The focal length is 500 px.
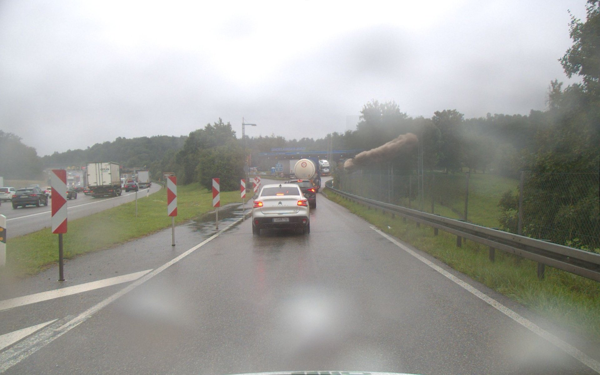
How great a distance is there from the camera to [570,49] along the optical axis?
951 cm

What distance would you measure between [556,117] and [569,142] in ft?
3.26

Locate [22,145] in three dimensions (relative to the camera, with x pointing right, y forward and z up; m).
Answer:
(-4.48, 7.99, 0.59)

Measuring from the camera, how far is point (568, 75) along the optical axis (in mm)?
9891

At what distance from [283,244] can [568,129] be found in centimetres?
788

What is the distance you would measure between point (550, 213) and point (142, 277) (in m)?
7.89

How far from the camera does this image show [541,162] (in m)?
9.58

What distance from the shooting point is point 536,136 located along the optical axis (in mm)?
10570

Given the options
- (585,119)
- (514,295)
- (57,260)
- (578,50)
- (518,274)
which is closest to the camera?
(514,295)

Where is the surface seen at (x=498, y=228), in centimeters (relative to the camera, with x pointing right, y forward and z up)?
(357, 933, -78)

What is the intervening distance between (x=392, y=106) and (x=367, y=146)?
22.7 metres

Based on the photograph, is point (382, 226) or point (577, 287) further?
point (382, 226)

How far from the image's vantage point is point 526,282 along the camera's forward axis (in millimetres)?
7421

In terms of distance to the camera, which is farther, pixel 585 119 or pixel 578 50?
pixel 578 50

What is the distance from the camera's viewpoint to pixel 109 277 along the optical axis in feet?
27.3

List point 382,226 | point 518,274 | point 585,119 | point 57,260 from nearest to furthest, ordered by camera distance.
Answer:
point 518,274 → point 585,119 → point 57,260 → point 382,226

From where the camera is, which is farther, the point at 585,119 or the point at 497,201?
the point at 497,201

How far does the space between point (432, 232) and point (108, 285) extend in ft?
28.7

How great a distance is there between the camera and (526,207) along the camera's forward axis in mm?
10882

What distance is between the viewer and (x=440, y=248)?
11331 mm

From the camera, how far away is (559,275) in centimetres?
770

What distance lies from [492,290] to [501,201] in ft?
12.2

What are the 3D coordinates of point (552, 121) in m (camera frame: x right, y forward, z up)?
(4.78, 9.72, 1.17)
